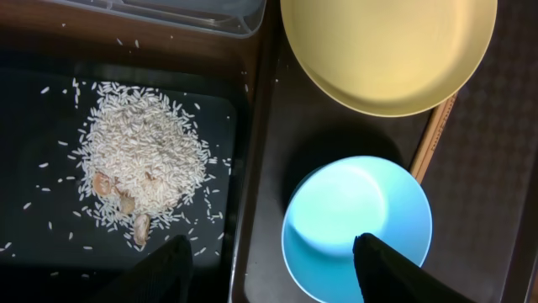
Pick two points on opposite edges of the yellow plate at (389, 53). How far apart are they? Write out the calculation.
True size: about 16.0 cm
Edge pixels: (297, 58), (481, 58)
Size in the image = 481 - 297 = 184 px
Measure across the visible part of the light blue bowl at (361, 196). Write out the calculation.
True size: about 12.0 cm
Edge pixels: (288, 268), (420, 185)
Size in the image = sqrt((420 - 288)^2 + (268 - 185)^2) = 156 px
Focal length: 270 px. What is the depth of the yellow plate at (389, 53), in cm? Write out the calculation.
Depth = focal length * true size / size in the image = 270 * 16.0 / 184 = 23.5 cm
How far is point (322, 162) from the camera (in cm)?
24.5
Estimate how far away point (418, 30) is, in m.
0.241
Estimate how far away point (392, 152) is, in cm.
25.2
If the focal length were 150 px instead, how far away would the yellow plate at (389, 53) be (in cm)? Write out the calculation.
Depth = focal length * true size / size in the image = 150 * 16.0 / 184 = 13.0 cm
